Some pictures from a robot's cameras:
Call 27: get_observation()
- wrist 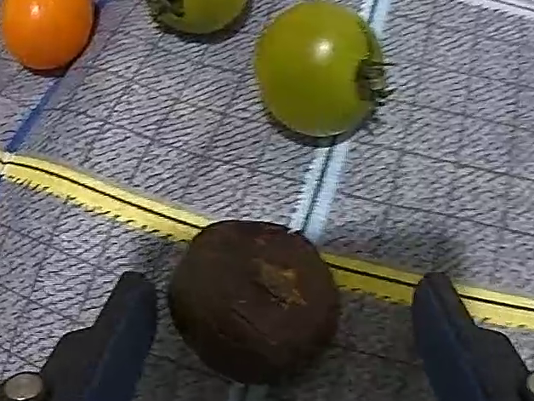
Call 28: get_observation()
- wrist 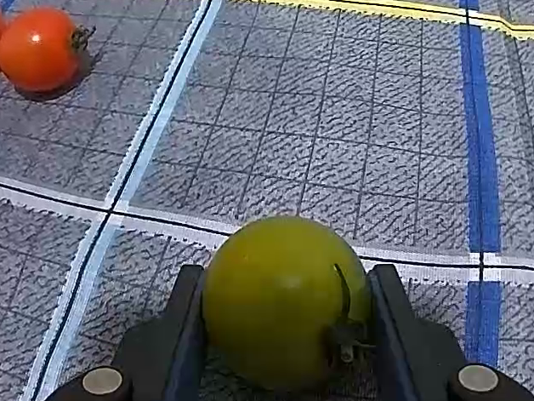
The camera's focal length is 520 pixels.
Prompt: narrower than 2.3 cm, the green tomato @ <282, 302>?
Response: No.

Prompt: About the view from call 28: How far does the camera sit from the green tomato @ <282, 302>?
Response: 9.3 cm.

